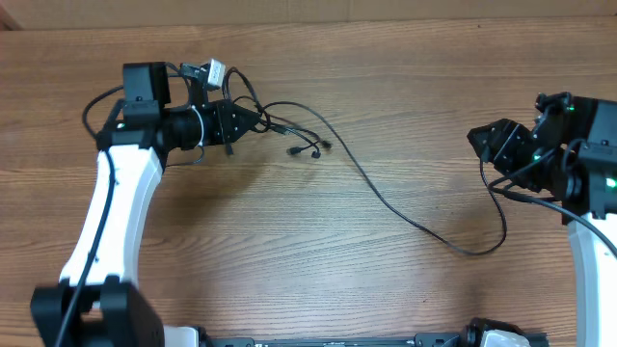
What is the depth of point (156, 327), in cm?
47.0
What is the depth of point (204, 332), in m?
0.725
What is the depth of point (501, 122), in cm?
62.5
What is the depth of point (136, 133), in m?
0.541
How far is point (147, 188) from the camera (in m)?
0.525
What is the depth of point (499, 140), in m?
0.625
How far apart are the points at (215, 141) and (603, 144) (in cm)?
51.2
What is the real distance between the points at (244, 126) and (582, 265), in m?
0.506
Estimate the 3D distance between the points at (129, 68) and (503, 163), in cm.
52.5
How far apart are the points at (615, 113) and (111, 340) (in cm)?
58.6
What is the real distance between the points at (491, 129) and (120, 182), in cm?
51.3
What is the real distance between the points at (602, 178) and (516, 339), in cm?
30.5
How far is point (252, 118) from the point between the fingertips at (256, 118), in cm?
1.4
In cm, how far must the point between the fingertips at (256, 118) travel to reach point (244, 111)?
3.2
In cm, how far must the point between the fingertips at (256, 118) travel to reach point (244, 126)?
3.8
